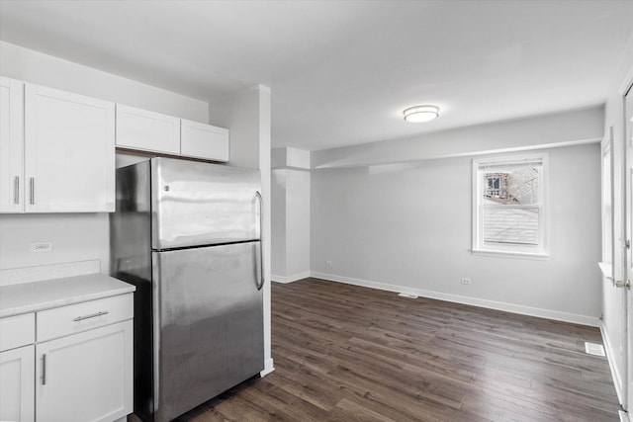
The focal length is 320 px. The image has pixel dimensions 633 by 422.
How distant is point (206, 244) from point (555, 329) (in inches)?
155

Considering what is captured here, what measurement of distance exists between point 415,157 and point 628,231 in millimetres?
2992

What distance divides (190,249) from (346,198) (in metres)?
4.11

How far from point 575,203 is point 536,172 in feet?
1.86

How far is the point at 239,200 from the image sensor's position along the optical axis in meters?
2.43

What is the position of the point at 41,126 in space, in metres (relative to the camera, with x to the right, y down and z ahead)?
(-1.68, -0.52, 1.95)

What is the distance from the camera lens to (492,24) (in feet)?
6.19

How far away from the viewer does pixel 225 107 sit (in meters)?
3.04

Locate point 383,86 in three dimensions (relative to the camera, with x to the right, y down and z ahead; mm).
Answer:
(599, -1118, 2865)

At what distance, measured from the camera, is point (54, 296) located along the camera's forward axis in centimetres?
178

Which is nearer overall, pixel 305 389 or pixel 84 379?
pixel 84 379

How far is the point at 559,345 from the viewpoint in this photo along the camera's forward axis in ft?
10.6

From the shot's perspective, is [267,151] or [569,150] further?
[569,150]

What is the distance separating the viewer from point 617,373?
2512 mm

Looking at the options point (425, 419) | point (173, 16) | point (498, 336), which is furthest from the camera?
point (498, 336)

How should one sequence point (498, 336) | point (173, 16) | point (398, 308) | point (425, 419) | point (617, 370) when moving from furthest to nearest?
1. point (398, 308)
2. point (498, 336)
3. point (617, 370)
4. point (425, 419)
5. point (173, 16)

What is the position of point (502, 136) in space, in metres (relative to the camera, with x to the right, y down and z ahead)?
(2.35, -0.93, 4.02)

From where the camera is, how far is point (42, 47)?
2.12 metres

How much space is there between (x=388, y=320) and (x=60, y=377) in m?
3.23

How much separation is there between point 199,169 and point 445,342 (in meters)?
2.95

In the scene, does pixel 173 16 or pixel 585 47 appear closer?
pixel 173 16

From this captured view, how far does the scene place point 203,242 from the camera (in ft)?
7.26

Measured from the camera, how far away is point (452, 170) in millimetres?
4754
